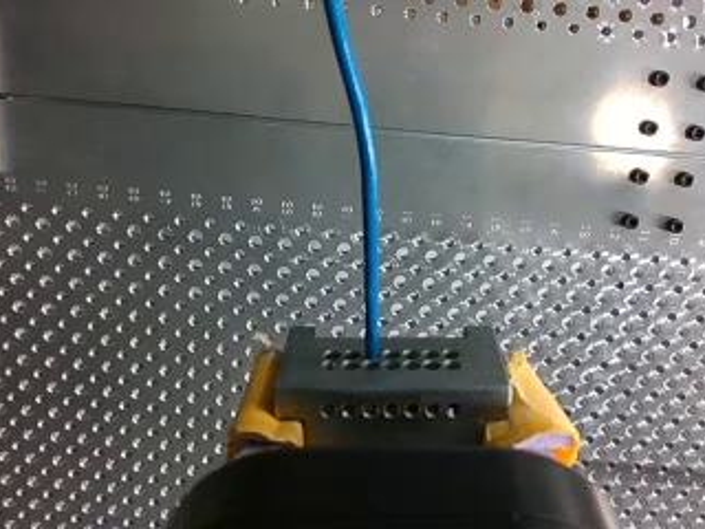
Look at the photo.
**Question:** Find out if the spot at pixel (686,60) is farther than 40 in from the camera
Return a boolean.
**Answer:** False

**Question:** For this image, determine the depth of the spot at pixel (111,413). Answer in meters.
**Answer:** About 0.493 m.

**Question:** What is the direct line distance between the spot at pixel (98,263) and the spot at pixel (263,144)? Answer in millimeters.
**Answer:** About 141 mm.

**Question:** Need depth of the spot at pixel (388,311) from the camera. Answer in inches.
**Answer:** About 18.1 in.

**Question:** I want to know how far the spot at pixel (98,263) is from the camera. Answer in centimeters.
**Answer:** About 45.9 cm.

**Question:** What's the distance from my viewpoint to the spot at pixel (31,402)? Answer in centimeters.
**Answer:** About 49.0 cm.

